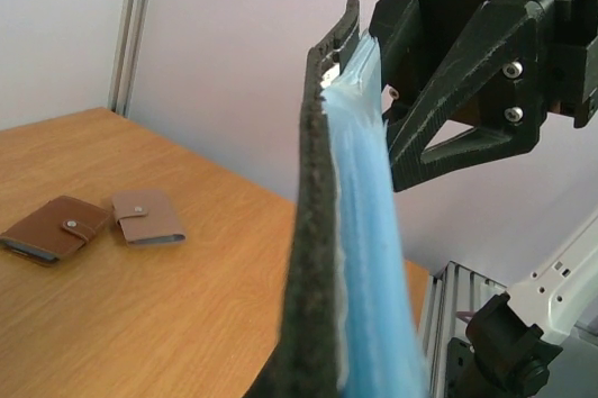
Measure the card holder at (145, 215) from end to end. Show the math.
Physical span ≈ 7.7 cm
Edges: (116, 221), (175, 213)
Span in the image = sqrt((175 - 116)^2 + (221 - 213)^2) = 60 px
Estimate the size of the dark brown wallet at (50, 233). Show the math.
Physical span ≈ 10.5 cm
Edges: (18, 255), (95, 205)
Span in the image = sqrt((95 - 18)^2 + (255 - 205)^2) = 92 px
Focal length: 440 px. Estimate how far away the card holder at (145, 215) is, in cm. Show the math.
Distance from the camera = focal length * physical span / span in the image = 440 * 7.7 / 60 = 56.5 cm
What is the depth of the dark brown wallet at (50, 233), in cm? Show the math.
Distance from the camera = focal length * physical span / span in the image = 440 * 10.5 / 92 = 50.2 cm
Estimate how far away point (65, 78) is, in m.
0.749
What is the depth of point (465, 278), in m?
0.780
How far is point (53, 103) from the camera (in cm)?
74.8
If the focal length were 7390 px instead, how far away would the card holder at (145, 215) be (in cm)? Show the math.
Distance from the camera = focal length * physical span / span in the image = 7390 * 7.7 / 60 = 948.4 cm
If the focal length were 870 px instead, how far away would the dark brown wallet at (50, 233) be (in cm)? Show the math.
Distance from the camera = focal length * physical span / span in the image = 870 * 10.5 / 92 = 99.3 cm
